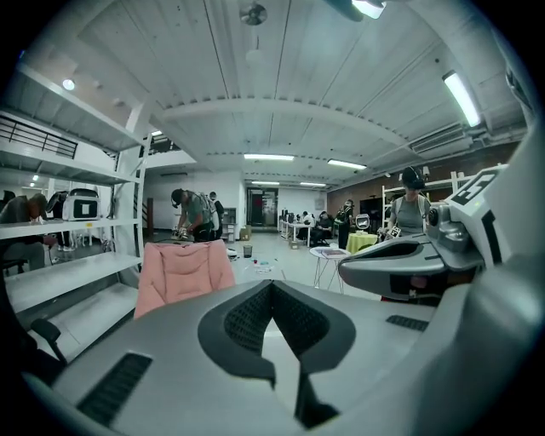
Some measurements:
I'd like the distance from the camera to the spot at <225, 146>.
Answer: 317.0 centimeters
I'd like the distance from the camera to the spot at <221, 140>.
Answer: 284.3 centimeters
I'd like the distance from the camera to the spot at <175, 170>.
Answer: 407.9 centimeters
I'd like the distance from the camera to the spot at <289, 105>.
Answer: 165.4 centimeters
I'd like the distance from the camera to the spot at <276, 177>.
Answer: 498.7 centimeters
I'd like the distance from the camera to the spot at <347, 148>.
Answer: 294.8 centimeters
